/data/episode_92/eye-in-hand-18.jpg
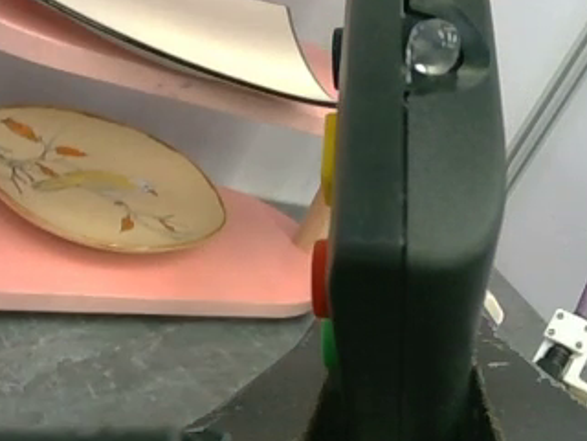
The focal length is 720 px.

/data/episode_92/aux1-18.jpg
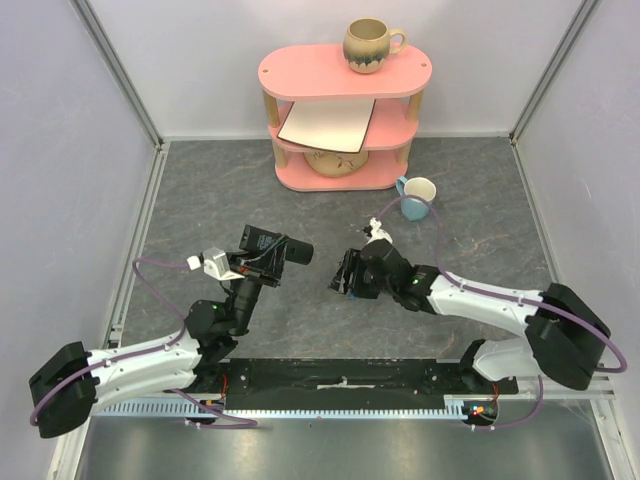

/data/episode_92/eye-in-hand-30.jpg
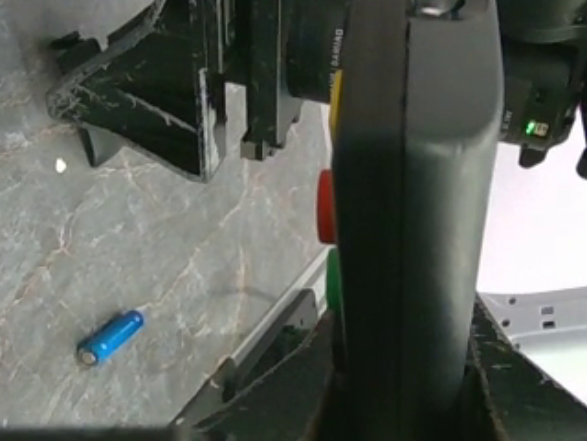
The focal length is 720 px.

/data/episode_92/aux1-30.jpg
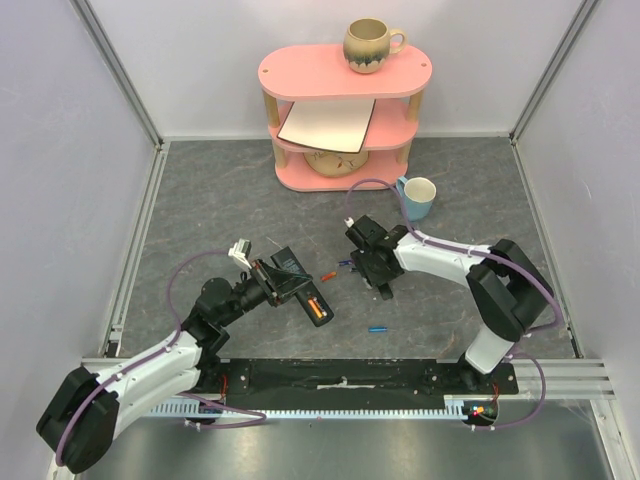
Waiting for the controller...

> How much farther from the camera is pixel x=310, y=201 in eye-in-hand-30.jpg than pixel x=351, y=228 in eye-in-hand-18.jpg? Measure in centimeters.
66 cm
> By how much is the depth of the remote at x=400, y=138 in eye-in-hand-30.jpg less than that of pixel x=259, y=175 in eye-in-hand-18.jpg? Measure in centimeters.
78 cm
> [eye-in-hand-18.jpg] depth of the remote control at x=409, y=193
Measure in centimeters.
about 6 cm
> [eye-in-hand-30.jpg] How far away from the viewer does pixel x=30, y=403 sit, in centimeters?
about 31 cm
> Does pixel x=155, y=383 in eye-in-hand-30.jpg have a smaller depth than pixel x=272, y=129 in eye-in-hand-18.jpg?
yes
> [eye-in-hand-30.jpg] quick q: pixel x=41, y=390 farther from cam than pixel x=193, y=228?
no
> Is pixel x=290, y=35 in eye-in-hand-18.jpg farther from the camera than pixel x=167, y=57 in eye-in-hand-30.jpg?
yes
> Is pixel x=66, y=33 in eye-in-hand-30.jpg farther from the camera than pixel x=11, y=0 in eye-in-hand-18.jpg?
no
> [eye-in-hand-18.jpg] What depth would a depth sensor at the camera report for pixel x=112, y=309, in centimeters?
about 52 cm
